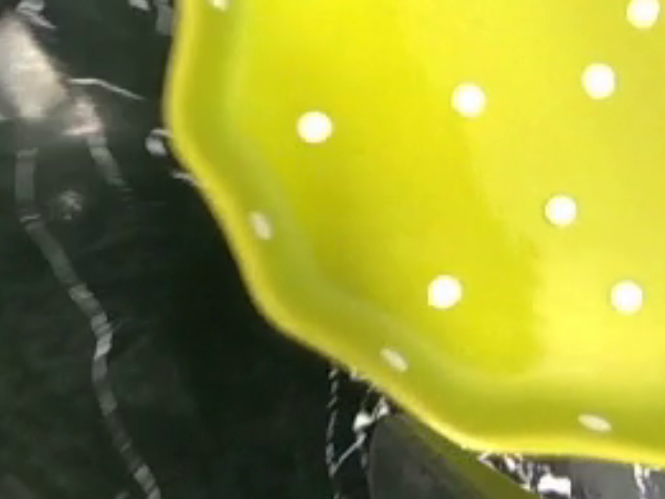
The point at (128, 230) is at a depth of 25.0 cm.
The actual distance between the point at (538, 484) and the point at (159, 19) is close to 15.1 cm.
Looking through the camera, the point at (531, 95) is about 25.7 cm away.
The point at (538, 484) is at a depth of 25.2 cm.
